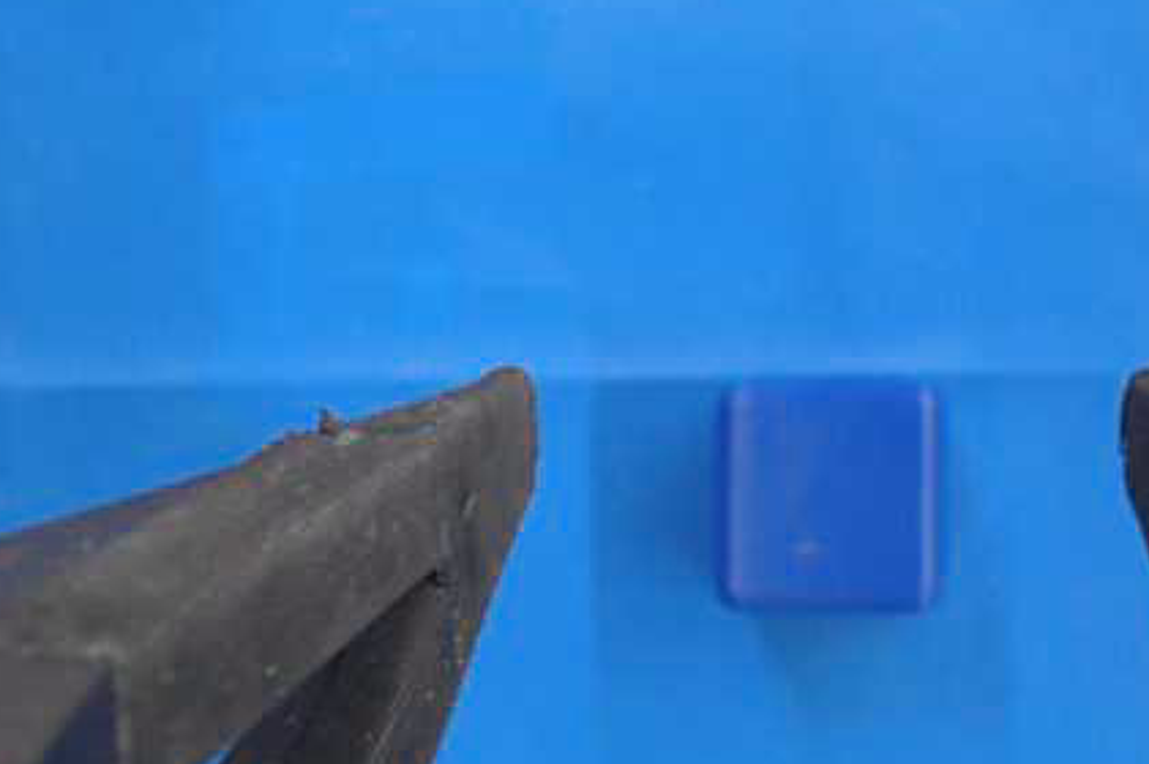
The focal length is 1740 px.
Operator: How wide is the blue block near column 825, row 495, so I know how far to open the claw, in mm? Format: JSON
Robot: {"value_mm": 41}
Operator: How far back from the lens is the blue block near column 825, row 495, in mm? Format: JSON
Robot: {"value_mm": 309}
